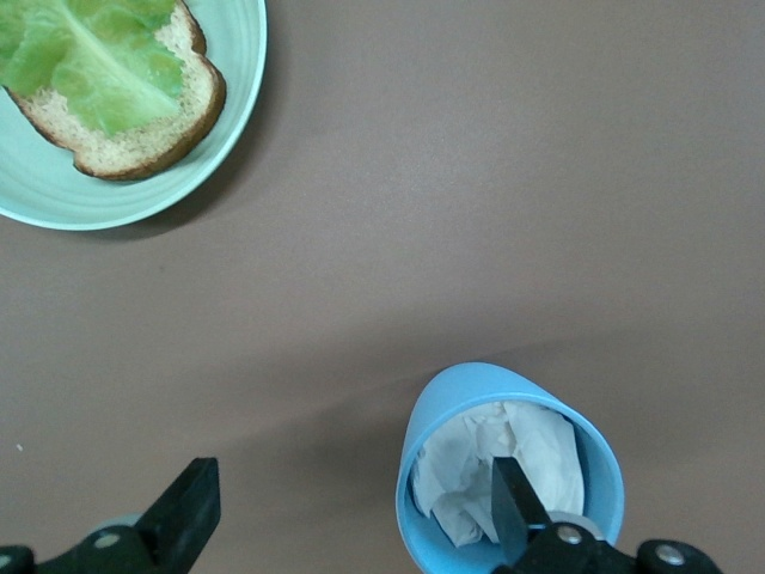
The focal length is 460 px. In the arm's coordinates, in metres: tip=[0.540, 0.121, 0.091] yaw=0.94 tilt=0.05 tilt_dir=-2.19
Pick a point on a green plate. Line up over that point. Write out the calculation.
Green plate: pixel (43, 191)
Going straight down, the gripper lands at: (376, 385)
Gap right in the picture ≈ -0.178 m
Gap up in the picture ≈ 0.113 m
Picture right, in the arm's axes = (cos(yaw), sin(yaw)) = (cos(0.94), sin(0.94)) = (0.590, 0.808)
Picture up, in the arm's axes = (-sin(yaw), cos(yaw)) = (-0.808, 0.590)
Move = gap right × picture right + gap up × picture up = -0.178 × (0.590, 0.808) + 0.113 × (-0.808, 0.590) = (-0.196, -0.077) m
Goal = tip + move = (0.540, 0.121) + (-0.196, -0.077) = (0.344, 0.044) m
Length of the move = √((-0.196)² + (-0.077)²) = 0.211 m
Lined up to begin with (within 0.02 m)? 0.211 ≥ 0.02, so no
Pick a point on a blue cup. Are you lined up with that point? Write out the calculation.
Blue cup: pixel (469, 385)
Going straight down, the gripper lands at: (376, 385)
Gap right in the picture ≈ 0.044 m
Gap up in the picture ≈ 0.020 m
Picture right, in the arm's axes = (cos(yaw), sin(yaw)) = (cos(0.94), sin(0.94)) = (0.590, 0.808)
Picture up, in the arm's axes = (-sin(yaw), cos(yaw)) = (-0.808, 0.590)
Move = gap right × picture right + gap up × picture up = 0.044 × (0.590, 0.808) + 0.020 × (-0.808, 0.590) = (0.010, 0.047) m
Goal = tip + move = (0.540, 0.121) + (0.010, 0.047) = (0.550, 0.168) m
Length of the move = √(0.010² + 0.047²) = 0.048 m
Lined up (within 0.02 m)? 0.048 ≥ 0.02, so no
